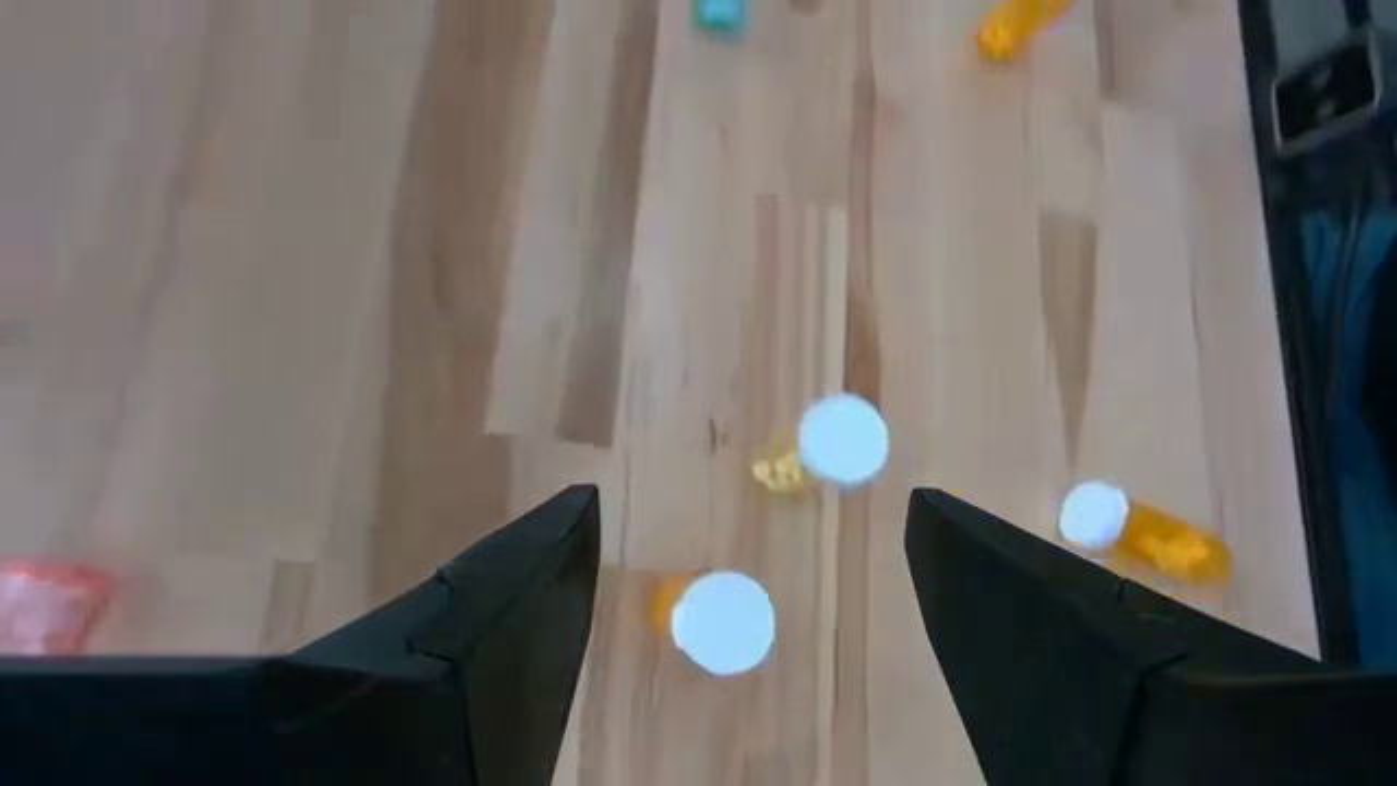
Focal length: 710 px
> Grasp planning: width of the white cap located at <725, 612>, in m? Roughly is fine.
The white cap located at <725, 612>: about 0.03 m.
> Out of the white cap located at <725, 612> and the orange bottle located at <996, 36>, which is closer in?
The white cap is closest.
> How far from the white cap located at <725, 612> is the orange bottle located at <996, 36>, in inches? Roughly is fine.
~11 in
